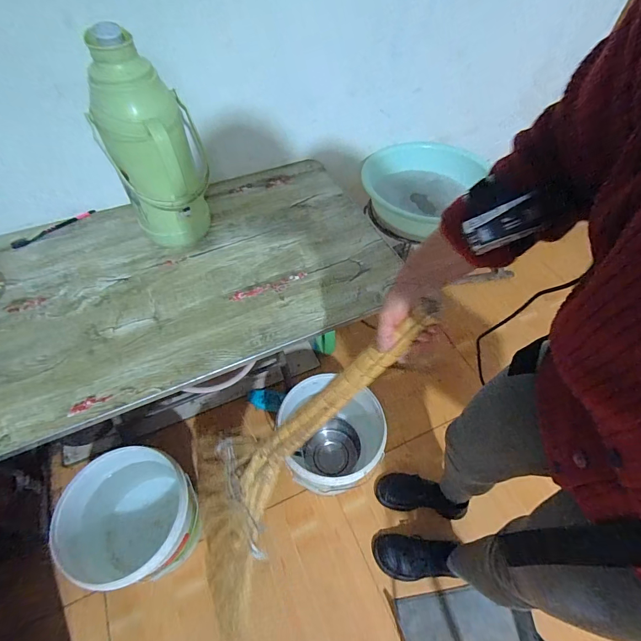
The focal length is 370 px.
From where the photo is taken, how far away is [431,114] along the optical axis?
1.136m

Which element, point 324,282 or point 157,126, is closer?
point 157,126

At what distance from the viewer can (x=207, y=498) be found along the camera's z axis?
2.711ft

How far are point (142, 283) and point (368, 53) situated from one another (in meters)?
0.816

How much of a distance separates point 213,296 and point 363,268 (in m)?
0.331

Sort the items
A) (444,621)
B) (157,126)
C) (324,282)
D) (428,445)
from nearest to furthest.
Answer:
(157,126) < (324,282) < (444,621) < (428,445)

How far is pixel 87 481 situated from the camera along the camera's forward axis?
2.688 ft

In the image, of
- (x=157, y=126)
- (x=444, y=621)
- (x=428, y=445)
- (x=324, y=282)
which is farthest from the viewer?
(x=428, y=445)

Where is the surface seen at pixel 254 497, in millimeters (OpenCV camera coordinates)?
(-119, 321, 668)

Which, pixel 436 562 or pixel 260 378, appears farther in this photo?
pixel 260 378

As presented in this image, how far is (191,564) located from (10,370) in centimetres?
64.7

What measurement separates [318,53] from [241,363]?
78.4cm

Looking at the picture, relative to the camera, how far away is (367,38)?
0.932 meters

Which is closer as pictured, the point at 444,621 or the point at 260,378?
the point at 444,621

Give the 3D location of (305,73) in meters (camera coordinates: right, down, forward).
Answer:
(-0.038, -0.621, 0.926)

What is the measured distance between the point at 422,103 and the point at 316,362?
87.4 centimetres

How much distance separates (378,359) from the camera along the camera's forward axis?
1.599 ft

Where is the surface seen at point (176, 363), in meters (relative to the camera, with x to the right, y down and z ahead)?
(-0.263, 0.079, 0.674)

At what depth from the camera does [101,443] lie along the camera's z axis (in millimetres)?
1091

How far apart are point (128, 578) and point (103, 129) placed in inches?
32.51

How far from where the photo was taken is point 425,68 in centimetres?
106.2

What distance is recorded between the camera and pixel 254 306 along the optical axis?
0.757 m

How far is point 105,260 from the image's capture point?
81.6 centimetres
